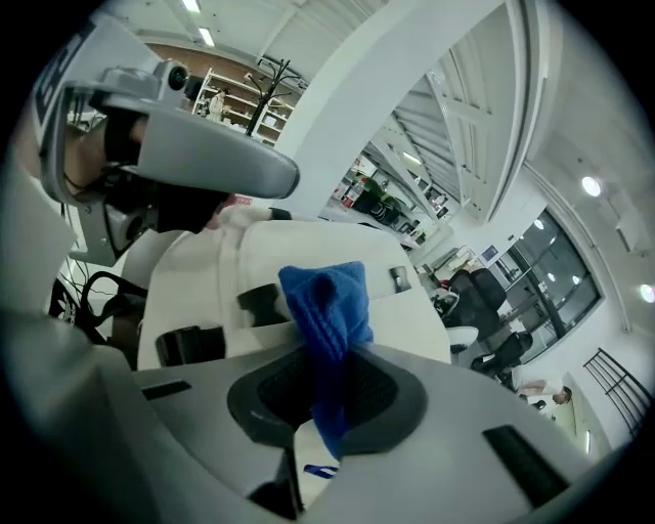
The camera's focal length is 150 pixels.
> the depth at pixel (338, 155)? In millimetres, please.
457 millimetres
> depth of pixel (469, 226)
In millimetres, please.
3815 millimetres
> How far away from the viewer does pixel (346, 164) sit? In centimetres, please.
50 centimetres
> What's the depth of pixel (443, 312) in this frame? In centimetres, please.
97 centimetres
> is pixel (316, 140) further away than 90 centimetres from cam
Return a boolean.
False
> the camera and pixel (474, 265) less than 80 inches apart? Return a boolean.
False
